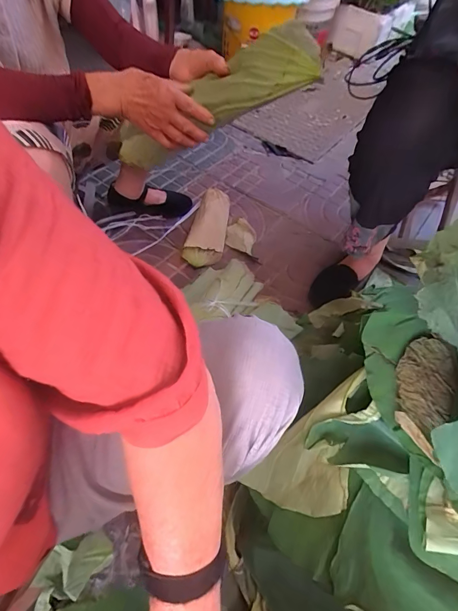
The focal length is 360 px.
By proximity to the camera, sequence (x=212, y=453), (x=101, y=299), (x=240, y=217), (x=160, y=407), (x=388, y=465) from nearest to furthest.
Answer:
(x=101, y=299) < (x=160, y=407) < (x=212, y=453) < (x=388, y=465) < (x=240, y=217)

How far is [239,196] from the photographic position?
1.093 meters

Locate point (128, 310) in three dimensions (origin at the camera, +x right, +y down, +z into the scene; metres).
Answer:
(-0.061, 0.003, 0.219)

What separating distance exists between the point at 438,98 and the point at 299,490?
2.020ft

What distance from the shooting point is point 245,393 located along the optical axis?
306 millimetres

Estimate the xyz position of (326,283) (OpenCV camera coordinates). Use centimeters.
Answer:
(24.4, -5.5, 89.3)

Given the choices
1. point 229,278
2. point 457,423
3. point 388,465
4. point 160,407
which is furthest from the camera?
point 229,278

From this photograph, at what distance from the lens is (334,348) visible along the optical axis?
0.655 metres

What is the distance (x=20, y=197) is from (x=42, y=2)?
73.2cm

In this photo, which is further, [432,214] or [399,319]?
[432,214]

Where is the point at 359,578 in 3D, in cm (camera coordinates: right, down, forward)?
(15.4, 32.1, 42.1)

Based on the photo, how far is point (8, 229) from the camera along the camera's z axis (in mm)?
161

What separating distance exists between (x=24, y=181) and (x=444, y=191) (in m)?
1.198

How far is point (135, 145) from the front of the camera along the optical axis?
60.2cm

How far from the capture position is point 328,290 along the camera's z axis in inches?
34.49

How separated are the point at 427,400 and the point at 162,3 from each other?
164.2 centimetres

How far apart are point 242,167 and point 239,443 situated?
41.28 inches

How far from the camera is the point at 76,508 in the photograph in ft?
1.163

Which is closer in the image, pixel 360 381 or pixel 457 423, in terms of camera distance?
pixel 457 423

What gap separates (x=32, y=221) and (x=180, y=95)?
452 mm

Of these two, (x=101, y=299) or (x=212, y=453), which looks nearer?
(x=101, y=299)

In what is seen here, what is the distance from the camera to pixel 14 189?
162 millimetres

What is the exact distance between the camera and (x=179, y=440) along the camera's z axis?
25.1cm
